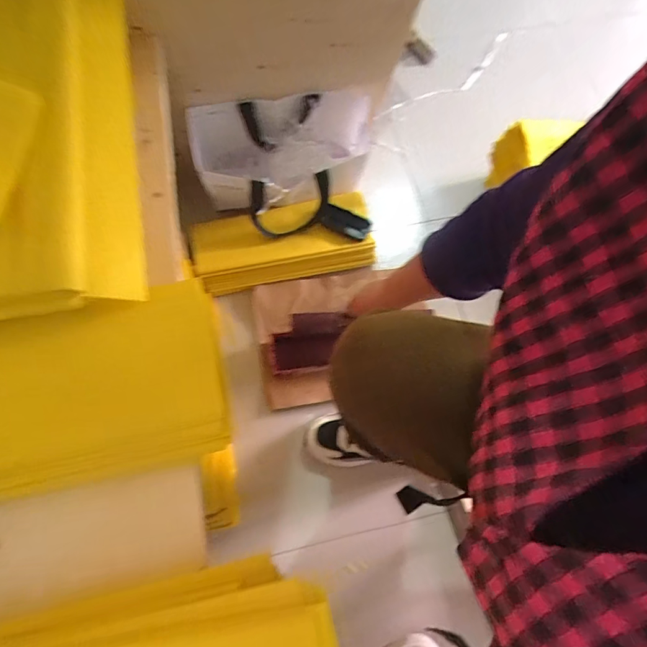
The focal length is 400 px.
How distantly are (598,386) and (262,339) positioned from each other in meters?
0.677

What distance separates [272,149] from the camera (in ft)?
2.851

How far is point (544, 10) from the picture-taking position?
4.354ft

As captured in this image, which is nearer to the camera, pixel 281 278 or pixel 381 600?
pixel 381 600

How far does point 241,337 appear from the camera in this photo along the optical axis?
2.617ft

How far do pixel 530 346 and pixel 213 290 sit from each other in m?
0.699

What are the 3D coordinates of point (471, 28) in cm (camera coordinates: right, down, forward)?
(43.2, -86.3, 119.9)

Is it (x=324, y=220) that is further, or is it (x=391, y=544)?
(x=324, y=220)

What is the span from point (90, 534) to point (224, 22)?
718 millimetres

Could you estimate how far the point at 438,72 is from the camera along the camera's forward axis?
122.8 centimetres

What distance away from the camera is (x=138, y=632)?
25.5 cm

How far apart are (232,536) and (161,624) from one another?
1.460ft

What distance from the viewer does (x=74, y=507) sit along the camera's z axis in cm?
34.2

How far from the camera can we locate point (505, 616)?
0.640 ft

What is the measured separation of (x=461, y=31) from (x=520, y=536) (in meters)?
1.407

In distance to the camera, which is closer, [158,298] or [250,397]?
[158,298]

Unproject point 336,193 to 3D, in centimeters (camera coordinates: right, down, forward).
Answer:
(2.6, -26.8, 83.9)

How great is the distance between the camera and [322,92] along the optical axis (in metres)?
0.754

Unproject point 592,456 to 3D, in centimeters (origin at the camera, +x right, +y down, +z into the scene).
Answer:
(11.8, 5.8, 17.6)

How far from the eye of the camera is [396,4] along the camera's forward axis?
1.866ft

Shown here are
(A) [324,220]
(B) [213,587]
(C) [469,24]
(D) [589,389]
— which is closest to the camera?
(D) [589,389]

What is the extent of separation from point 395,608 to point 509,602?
572 millimetres

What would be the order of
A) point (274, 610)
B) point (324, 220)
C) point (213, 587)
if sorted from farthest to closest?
point (324, 220) > point (213, 587) > point (274, 610)
